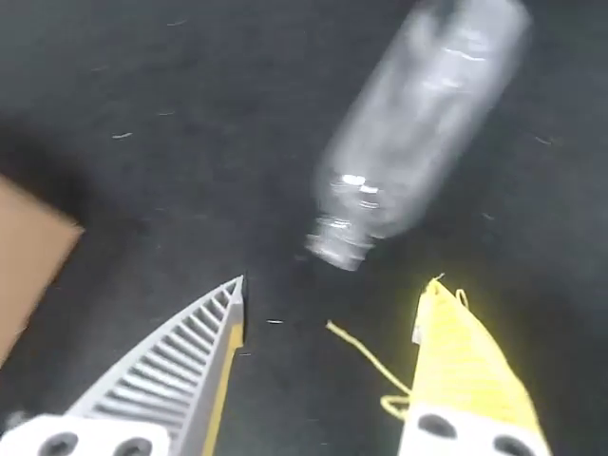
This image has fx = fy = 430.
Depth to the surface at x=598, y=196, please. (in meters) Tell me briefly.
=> Looks like 0.180 metres.
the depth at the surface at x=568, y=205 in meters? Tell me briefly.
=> Roughly 0.183 metres.
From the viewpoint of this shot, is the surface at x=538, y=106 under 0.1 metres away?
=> No.
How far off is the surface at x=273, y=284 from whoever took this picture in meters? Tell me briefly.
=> Roughly 0.224 metres from the viewpoint.
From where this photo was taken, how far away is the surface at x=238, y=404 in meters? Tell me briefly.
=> Close to 0.205 metres.
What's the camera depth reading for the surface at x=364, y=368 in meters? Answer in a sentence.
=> Its depth is about 0.190 metres.
